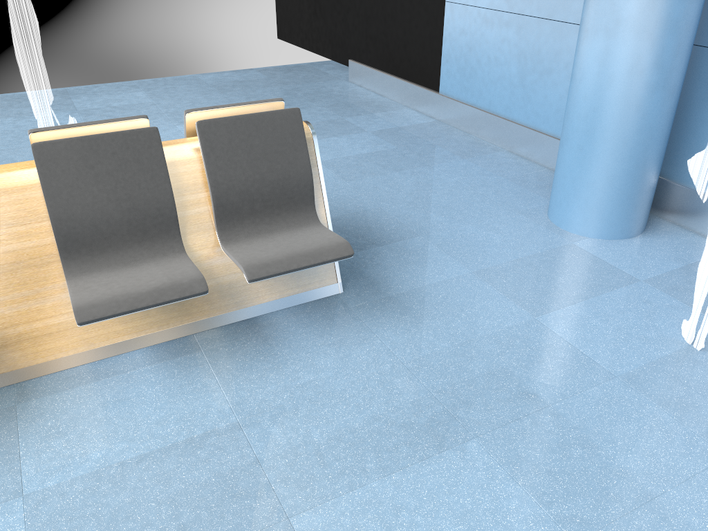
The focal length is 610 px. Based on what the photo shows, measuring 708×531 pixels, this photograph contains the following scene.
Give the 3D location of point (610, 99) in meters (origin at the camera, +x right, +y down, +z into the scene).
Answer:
(1.37, -0.89, 3.29)

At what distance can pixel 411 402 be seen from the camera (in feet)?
7.91

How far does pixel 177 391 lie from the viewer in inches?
97.1

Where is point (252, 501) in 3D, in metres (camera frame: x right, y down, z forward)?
(-0.33, 0.77, 2.00)

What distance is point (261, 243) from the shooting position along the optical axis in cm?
275

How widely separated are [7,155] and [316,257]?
141 inches

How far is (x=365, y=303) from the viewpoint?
304cm

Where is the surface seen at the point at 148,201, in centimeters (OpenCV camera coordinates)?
(-87, -27, 259)

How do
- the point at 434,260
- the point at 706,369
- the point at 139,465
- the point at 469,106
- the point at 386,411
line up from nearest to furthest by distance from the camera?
1. the point at 139,465
2. the point at 386,411
3. the point at 706,369
4. the point at 434,260
5. the point at 469,106

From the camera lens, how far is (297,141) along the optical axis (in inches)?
113

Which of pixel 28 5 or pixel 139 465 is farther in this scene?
pixel 28 5

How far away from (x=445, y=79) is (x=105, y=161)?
3.85 metres

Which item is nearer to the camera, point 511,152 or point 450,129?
point 511,152

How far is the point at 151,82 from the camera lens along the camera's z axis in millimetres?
7149

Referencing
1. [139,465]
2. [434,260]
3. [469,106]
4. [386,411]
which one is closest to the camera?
[139,465]

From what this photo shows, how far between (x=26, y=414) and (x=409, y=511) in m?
1.50

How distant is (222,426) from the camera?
2295mm

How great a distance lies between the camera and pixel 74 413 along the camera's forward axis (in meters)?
2.36

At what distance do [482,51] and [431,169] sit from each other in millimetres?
1219

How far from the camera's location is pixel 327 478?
2083 millimetres

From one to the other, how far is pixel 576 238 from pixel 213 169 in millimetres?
2190

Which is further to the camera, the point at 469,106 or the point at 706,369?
the point at 469,106

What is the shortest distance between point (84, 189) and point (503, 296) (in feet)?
6.56
